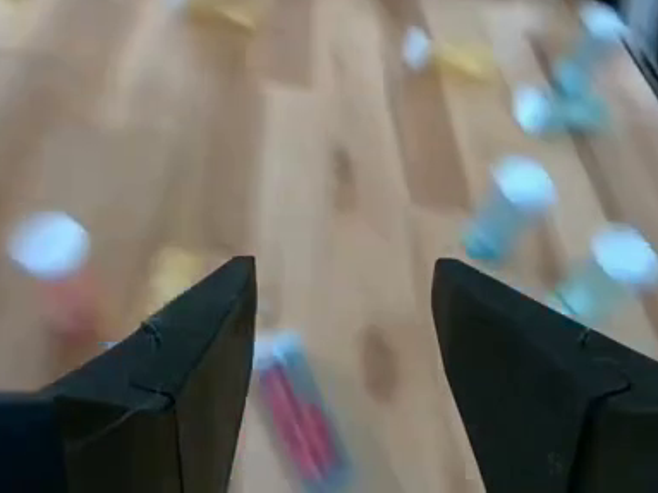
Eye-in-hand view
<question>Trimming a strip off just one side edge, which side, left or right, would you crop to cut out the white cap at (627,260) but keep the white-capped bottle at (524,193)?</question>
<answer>right</answer>
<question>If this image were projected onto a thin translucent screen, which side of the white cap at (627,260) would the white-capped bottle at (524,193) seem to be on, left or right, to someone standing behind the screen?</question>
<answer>right</answer>
